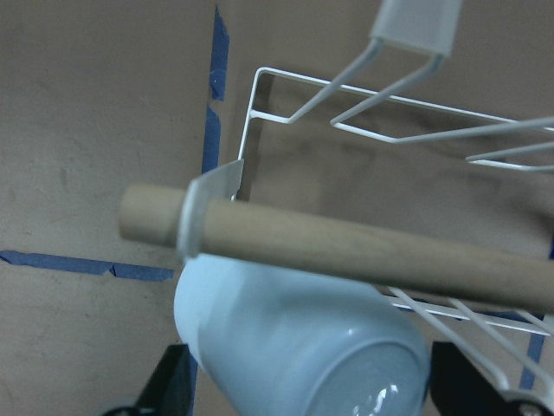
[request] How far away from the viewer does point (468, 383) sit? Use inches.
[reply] Its depth is about 4.6 in.
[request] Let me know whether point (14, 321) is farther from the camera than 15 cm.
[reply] yes
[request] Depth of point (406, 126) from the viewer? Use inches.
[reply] I'd estimate 10.1 in.
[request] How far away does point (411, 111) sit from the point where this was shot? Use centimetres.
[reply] Estimated at 25.4 cm.
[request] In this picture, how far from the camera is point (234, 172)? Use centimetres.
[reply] About 24.1 cm from the camera.
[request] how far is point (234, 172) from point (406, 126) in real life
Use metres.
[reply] Roughly 0.113 m.
